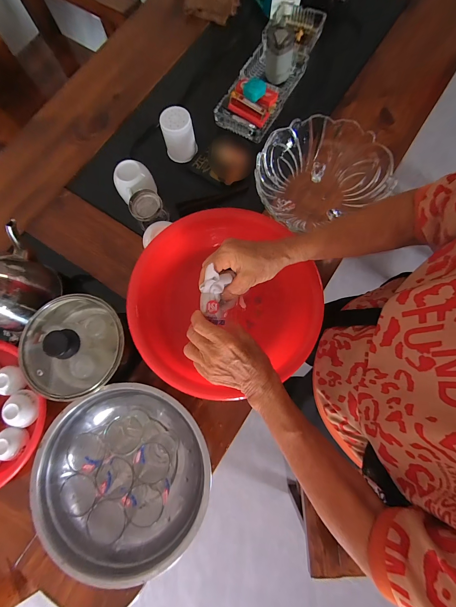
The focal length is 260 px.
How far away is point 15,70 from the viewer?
3.160 ft

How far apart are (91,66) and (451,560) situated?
939 mm

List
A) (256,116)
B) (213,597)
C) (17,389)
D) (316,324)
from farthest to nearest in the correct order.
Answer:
(213,597) > (256,116) > (17,389) > (316,324)

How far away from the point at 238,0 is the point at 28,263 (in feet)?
2.628

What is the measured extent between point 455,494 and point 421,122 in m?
0.713

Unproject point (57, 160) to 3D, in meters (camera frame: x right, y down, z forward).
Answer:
(-0.390, -0.328, 0.589)

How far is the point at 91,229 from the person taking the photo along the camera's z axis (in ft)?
1.794

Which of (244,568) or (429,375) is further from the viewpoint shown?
(244,568)

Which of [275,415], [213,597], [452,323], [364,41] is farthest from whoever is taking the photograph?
[213,597]

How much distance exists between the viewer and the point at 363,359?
340 millimetres

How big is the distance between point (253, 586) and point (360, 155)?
1.518 meters

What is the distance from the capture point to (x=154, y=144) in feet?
1.910

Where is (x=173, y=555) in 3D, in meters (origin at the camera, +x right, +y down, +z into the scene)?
(-0.077, 0.356, 0.364)

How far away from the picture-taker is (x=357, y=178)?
491 mm

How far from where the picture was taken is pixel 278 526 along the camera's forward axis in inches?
41.17

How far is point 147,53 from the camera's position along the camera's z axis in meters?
0.627

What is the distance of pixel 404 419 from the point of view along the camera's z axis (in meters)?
0.248

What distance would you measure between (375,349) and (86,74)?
2.625 feet

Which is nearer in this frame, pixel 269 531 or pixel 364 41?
pixel 364 41

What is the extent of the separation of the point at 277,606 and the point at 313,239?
1461 mm

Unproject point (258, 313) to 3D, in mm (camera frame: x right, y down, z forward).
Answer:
(59, 19, 489)

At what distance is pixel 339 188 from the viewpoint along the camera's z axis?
507 mm

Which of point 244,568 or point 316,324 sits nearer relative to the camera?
point 316,324
